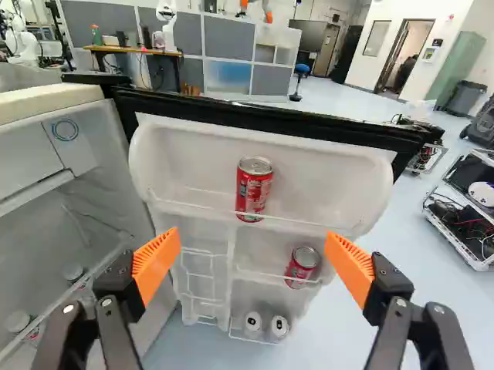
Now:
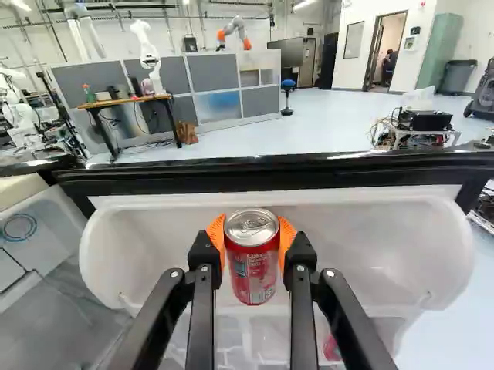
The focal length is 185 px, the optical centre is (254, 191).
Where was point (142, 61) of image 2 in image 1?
[158, 11]
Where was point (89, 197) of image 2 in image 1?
[136, 113]
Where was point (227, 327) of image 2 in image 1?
[217, 237]
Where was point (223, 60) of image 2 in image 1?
[241, 28]
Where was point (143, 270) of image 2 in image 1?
[164, 180]
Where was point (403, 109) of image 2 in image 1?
[402, 117]
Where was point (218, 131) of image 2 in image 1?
hidden
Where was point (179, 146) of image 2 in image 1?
hidden
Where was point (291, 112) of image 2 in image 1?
[299, 98]
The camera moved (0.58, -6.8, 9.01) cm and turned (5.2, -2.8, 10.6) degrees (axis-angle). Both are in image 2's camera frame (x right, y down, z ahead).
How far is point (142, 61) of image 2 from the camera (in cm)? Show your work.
Same point in image 1: (158, 11)
Lens distortion: too large to triangulate
Depth by eye ≈ 206.6 cm
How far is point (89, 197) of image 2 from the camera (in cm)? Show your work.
Same point in image 1: (136, 113)
Lens distortion: small
Without the rotation = (136, 113) rotated by (-5.2, 2.8, -10.6) degrees = (141, 155)
Parallax in x = 141 − 89 = 52 px
Pixels from centre = 141 − 254 = -113 px
Depth = (focal length × move right − pixels from centre × move ahead) ÷ parallax = (185 × 0.58 − (-113) × 9.01) ÷ 52 = (107.3 − (-1018.13)) ÷ 52 = 1125.43 ÷ 52 = 21.6 cm
